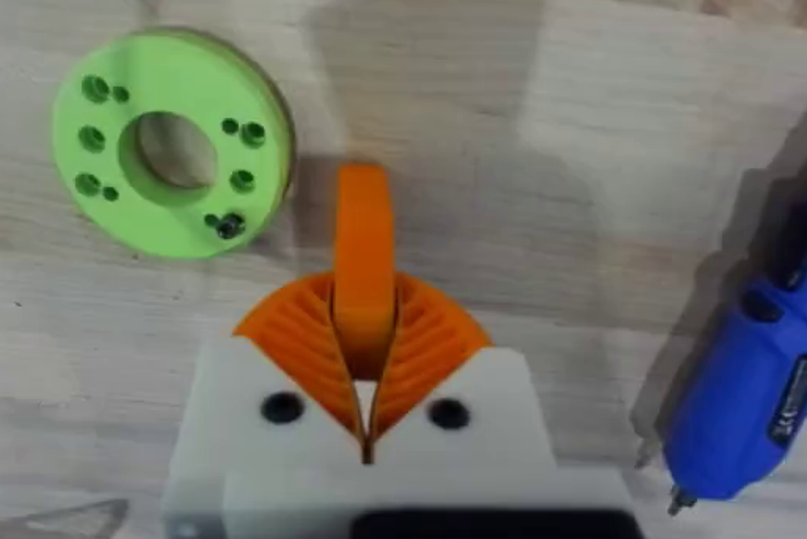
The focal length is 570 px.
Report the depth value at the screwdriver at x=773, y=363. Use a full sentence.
From the lens, the screwdriver at x=773, y=363 is about 23.5 cm away.
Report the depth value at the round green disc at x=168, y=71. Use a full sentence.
From the lens, the round green disc at x=168, y=71 is about 20.2 cm away.
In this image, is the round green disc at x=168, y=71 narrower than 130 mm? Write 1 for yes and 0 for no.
1
